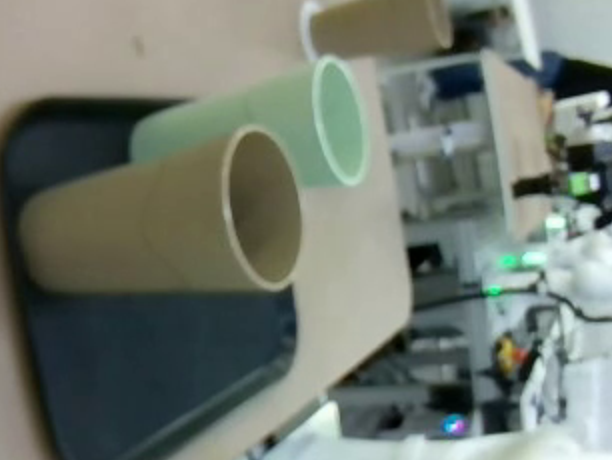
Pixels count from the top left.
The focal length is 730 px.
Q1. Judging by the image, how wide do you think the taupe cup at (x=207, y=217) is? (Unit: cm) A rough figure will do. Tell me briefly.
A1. The estimated width of the taupe cup at (x=207, y=217) is 7 cm.

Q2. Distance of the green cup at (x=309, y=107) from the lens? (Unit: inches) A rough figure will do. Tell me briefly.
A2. The green cup at (x=309, y=107) is at a depth of 18 in.

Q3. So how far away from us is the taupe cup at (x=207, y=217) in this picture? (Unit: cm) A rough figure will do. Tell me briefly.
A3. The taupe cup at (x=207, y=217) is at a depth of 35 cm.

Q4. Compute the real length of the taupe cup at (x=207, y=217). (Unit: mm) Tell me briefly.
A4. A ruler laid along the taupe cup at (x=207, y=217) would read about 168 mm.

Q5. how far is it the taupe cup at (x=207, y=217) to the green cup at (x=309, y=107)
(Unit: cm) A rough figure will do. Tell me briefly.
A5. Going straight from the taupe cup at (x=207, y=217) to the green cup at (x=309, y=107) covers 14 cm.

